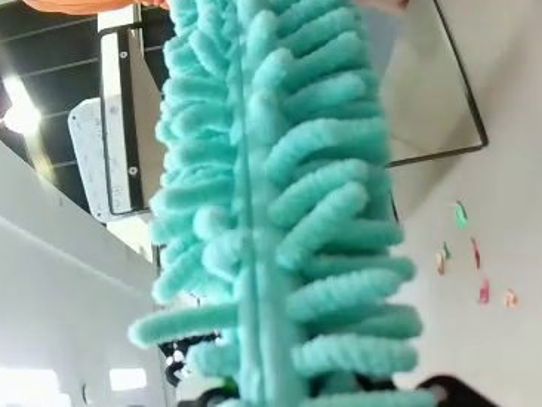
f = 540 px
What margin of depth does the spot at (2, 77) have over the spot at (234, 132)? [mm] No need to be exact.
5713
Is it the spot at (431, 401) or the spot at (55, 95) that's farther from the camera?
spot at (55, 95)
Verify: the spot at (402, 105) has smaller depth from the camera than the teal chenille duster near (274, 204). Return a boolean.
False
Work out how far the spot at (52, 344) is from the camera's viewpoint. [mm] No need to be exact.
3310
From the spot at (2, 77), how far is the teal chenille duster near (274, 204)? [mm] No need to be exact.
6784
